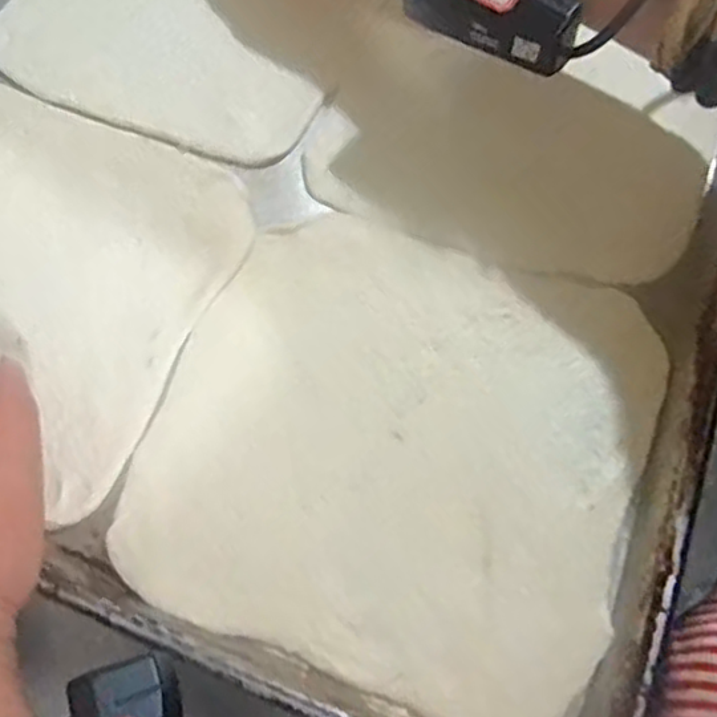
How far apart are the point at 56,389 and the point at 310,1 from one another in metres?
0.240

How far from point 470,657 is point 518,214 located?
7.48 inches

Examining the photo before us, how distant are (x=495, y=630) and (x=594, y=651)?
3.7 centimetres

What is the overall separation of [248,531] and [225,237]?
5.22 inches

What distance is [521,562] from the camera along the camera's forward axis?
338mm

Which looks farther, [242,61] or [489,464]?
[242,61]

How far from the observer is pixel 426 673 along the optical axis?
1.063ft

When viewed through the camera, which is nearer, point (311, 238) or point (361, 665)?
point (361, 665)

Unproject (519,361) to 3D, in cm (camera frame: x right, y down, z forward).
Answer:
(6.9, 0.0, 35.6)

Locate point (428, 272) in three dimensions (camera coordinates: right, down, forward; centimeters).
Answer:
(3.2, -4.0, 37.1)

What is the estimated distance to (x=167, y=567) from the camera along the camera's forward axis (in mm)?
328

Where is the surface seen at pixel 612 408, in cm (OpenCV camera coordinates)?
(10.8, 2.0, 35.6)

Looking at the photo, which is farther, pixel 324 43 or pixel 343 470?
pixel 324 43

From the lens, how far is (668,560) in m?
0.319

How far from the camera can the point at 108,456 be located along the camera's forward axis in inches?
13.41

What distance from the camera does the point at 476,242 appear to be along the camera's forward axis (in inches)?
14.71

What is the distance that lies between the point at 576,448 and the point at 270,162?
191 millimetres

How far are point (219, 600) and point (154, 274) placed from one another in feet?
0.472

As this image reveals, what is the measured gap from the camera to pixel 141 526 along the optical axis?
33.3 cm

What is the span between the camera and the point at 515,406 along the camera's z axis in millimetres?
352

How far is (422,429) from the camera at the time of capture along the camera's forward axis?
1.155 ft
